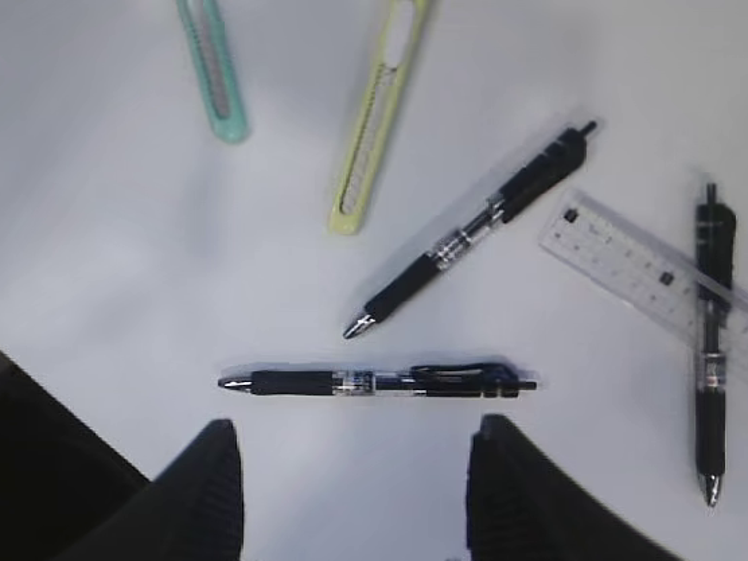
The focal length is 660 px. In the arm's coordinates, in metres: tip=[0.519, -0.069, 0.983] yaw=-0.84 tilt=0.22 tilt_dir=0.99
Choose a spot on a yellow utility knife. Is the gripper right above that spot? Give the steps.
Yellow utility knife: at (402, 27)
Spot straight below the gripper: (366, 265)
Error right in the image ~ 0.016 m
Error up in the image ~ 0.105 m
Image right, in the arm's axes = (cos(yaw), sin(yaw)) = (cos(-0.84), sin(-0.84)) = (0.667, -0.745)
Image up, in the arm's axes = (-sin(yaw), cos(yaw)) = (0.745, 0.667)
Move = error right * image right + error up * image up = 0.016 * (0.667, -0.745) + 0.105 * (0.745, 0.667) = (0.089, 0.058) m
New position = tip + move = (0.519, -0.069) + (0.089, 0.058) = (0.608, -0.011) m
Length of the move = sqrt(0.089**2 + 0.058**2) = 0.106 m
Lined up (within 0.02 m)? 0.106 >= 0.02, so no
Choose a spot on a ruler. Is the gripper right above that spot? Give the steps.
Ruler: at (645, 272)
Spot straight below the gripper: (366, 265)
Error right in the image ~ 0.127 m
Error up in the image ~ -0.002 m
Image right, in the arm's axes = (cos(yaw), sin(yaw)) = (cos(-0.84), sin(-0.84)) = (0.667, -0.745)
Image up, in the arm's axes = (-sin(yaw), cos(yaw)) = (0.745, 0.667)
Move = error right * image right + error up * image up = 0.127 * (0.667, -0.745) + (-0.002) * (0.745, 0.667) = (0.083, -0.096) m
New position = tip + move = (0.519, -0.069) + (0.083, -0.096) = (0.602, -0.165) m
Length of the move = sqrt(0.083**2 + (-0.096)**2) = 0.127 m
Lined up (within 0.02 m)? 0.127 >= 0.02, so no
